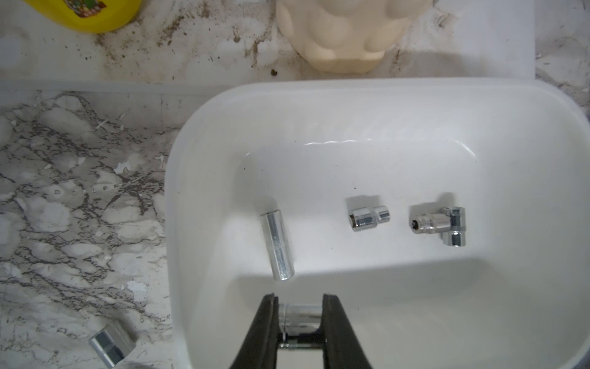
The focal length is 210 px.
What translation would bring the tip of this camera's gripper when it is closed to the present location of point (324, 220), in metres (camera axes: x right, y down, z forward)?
(0.022, -0.025, 0.076)

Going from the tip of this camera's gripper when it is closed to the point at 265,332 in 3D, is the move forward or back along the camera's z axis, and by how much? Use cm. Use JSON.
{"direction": "back", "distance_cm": 2.4}

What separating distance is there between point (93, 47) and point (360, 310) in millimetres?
272

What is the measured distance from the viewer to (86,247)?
0.520 ft

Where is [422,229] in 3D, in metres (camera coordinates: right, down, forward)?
(0.100, 0.031, 0.166)

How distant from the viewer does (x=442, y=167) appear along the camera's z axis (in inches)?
6.96

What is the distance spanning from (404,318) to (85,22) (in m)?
0.31

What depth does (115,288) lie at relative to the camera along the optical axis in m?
0.16

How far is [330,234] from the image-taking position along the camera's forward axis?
0.563 feet

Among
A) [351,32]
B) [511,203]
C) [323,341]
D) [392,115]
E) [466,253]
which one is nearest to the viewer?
[323,341]

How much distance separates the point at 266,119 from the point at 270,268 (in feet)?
0.36

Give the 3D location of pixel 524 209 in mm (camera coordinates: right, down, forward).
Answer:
(169, 15, 153)

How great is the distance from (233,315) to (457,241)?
192 mm

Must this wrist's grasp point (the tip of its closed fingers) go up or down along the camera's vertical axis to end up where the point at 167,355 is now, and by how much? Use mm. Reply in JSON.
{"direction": "down", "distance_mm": 75}

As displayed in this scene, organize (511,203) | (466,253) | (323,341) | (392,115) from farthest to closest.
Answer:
(466,253) > (511,203) > (392,115) > (323,341)

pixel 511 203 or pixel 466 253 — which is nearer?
pixel 511 203

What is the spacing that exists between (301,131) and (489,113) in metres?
0.12

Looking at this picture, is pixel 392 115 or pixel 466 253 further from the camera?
pixel 466 253

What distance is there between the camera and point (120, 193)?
16.0cm

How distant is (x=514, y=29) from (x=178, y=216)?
284mm

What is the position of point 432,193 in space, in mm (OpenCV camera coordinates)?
(116, 4, 178)

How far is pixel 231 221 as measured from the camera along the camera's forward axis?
165 mm

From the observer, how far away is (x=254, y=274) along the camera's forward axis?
16.7 centimetres

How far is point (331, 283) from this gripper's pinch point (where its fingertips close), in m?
0.09

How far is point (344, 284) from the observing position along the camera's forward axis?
173 millimetres

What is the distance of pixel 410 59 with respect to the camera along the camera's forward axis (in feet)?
0.54

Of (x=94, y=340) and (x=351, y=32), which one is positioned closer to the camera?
(x=351, y=32)
